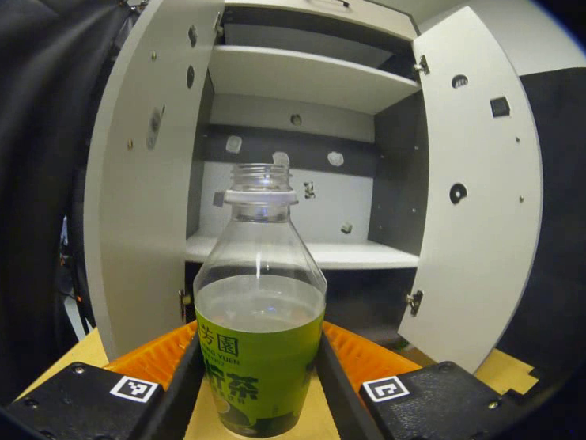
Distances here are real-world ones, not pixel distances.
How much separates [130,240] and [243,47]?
1.513 ft

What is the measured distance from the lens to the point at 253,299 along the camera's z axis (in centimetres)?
9.7

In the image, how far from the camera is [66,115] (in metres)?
0.437

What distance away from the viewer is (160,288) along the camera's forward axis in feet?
0.841

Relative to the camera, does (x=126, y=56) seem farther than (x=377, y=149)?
No

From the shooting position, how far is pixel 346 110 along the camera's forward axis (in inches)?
27.03

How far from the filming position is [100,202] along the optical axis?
0.127 meters

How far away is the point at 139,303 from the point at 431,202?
0.509 meters

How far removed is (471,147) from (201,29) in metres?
0.478

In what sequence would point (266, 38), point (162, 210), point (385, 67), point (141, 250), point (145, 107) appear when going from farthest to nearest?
point (385, 67), point (266, 38), point (162, 210), point (141, 250), point (145, 107)

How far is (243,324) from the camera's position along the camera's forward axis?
0.093 metres

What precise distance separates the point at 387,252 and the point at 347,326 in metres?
0.217

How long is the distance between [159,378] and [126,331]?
12.2 cm

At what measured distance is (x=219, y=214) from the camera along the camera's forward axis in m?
0.648

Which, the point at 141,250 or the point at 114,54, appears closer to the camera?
the point at 141,250

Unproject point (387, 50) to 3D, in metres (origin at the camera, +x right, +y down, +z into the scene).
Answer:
(0.282, -0.517, 0.510)

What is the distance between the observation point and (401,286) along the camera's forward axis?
51.9cm

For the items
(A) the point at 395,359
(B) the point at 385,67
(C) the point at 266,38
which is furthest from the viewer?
(B) the point at 385,67

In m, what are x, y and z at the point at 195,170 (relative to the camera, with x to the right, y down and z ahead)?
(-0.211, -0.123, 0.513)

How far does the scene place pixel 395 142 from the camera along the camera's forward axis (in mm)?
597

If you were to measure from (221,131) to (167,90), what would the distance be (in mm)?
434

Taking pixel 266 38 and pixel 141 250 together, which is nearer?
pixel 141 250

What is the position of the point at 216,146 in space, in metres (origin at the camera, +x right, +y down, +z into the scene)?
(-0.201, -0.224, 0.624)
